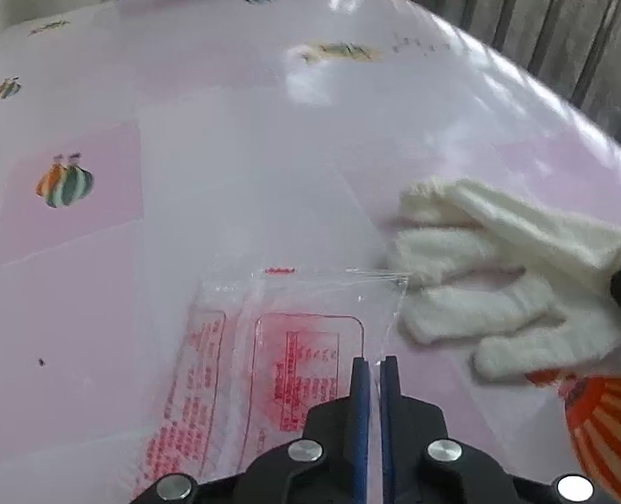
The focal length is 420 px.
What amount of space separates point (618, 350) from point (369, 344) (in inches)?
4.45

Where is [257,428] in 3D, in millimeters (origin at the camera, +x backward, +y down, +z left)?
(-130, 58, 19)

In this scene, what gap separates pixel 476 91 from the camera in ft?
0.936

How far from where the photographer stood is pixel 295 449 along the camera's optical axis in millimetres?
78

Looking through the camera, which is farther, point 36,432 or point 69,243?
point 69,243

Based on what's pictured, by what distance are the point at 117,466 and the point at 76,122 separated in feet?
0.771

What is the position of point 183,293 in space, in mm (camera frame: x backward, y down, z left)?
(-165, 16, 52)

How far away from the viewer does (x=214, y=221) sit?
7.54 inches

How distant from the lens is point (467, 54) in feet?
1.104

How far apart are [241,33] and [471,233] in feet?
0.983

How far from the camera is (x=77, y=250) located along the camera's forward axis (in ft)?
0.590

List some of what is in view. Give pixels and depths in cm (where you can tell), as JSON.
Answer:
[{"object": "pink counter", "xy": [238, 107], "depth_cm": 25.8}, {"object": "clear bag", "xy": [272, 373]}, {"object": "glove", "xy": [504, 271], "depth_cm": 16.7}]

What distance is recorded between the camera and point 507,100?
0.281 metres

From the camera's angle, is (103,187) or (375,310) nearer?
(375,310)

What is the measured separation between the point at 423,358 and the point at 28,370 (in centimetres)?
16.0

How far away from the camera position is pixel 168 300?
0.163m

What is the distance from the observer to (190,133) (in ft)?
0.786

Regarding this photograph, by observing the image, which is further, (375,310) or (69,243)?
(69,243)
